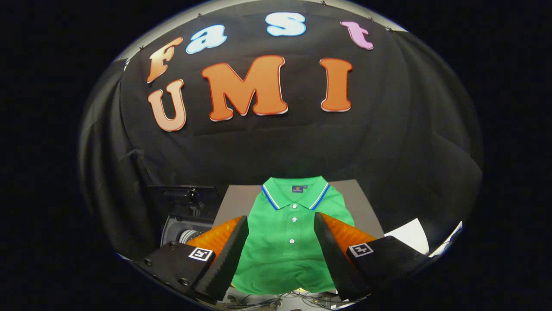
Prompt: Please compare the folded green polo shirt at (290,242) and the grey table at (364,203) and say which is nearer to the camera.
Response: The folded green polo shirt.

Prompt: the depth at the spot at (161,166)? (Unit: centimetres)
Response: It's 80.5 centimetres away.

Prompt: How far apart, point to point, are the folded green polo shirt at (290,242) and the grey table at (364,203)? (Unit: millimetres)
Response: Best guess: 232 millimetres.

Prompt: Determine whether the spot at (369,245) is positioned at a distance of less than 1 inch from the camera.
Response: nope

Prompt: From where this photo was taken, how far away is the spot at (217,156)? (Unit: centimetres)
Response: Depth: 77.5 centimetres.

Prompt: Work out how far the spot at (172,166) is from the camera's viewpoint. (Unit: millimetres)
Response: The spot at (172,166) sits about 814 millimetres away.

